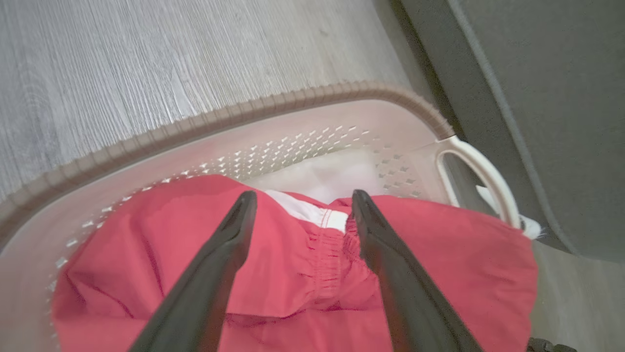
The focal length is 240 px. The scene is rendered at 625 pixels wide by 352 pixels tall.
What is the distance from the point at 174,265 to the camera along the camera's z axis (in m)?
0.14

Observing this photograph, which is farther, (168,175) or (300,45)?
(300,45)

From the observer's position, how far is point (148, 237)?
14.4 centimetres

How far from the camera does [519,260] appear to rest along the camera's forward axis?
0.513 ft

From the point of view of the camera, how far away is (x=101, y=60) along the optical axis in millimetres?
250

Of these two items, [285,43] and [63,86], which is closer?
[63,86]

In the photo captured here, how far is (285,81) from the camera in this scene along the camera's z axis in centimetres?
31.4

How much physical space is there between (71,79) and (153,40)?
3.70 inches

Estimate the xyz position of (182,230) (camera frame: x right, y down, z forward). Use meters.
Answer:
(-0.082, 0.039, 0.150)

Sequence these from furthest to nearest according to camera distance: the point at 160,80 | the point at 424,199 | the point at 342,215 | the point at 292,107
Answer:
the point at 160,80 → the point at 424,199 → the point at 342,215 → the point at 292,107

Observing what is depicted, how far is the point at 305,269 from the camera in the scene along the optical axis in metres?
0.16

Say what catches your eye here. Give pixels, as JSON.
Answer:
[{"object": "gathered band", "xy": [324, 244]}]

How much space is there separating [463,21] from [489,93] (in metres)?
0.09

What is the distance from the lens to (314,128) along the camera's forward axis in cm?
18.6

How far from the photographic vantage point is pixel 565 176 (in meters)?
0.23

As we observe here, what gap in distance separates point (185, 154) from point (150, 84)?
188 mm

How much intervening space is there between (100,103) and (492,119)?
17.22 inches

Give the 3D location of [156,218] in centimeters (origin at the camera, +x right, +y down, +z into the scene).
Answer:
(-9.6, 3.1, 14.7)
